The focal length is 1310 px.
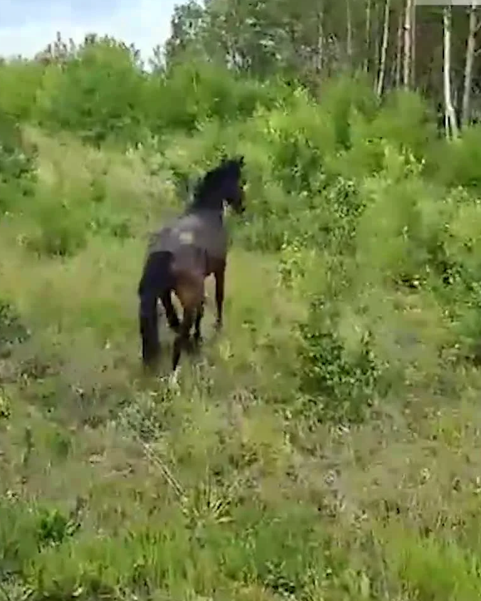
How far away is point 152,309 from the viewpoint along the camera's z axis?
27.7 ft

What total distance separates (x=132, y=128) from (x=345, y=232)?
6279 mm

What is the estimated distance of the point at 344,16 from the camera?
29975 mm

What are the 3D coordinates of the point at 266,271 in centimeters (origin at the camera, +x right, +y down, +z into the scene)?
(24, -26, 1196)

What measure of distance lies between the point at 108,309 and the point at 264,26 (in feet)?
75.3

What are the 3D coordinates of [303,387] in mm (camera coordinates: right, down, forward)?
(421, 580, 8688)

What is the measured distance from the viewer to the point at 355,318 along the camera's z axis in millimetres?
10359

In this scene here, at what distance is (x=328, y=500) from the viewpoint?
677 cm

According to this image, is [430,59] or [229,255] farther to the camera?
[430,59]

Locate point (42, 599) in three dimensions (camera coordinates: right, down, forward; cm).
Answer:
(-80, 120, 522)

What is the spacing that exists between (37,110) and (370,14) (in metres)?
13.1

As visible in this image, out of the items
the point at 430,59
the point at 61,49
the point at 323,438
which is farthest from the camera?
the point at 430,59

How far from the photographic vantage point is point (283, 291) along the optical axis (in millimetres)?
11231

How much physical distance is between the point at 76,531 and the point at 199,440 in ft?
5.36

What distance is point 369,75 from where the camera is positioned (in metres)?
27.3

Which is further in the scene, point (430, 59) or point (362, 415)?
point (430, 59)

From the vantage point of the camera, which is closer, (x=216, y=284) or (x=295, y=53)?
(x=216, y=284)

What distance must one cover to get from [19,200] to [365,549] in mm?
8749

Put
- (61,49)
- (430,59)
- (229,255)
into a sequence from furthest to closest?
(430,59)
(61,49)
(229,255)

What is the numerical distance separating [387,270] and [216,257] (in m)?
3.72

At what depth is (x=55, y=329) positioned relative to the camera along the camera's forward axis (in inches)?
379

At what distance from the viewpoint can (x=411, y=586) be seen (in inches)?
210

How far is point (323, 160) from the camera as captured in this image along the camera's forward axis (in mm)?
16632
